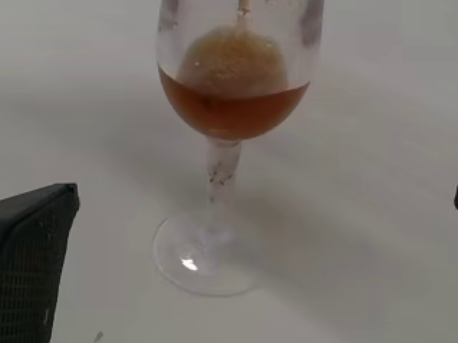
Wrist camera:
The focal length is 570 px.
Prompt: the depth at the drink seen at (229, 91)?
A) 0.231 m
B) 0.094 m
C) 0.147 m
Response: A

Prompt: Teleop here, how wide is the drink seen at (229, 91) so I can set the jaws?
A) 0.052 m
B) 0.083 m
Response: A

